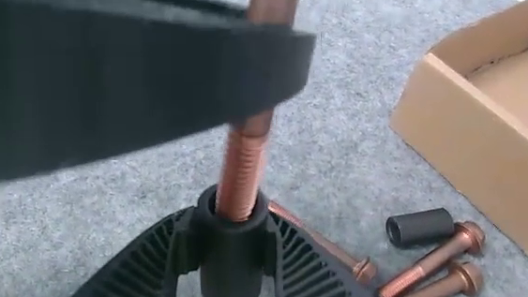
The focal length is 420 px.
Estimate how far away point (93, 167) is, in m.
0.271
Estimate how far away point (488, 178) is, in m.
0.244
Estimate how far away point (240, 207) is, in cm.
11.4
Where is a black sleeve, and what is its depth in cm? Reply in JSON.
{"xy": [230, 261], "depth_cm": 12.0}
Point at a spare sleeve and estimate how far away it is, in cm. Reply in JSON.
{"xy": [419, 228], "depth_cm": 24.3}
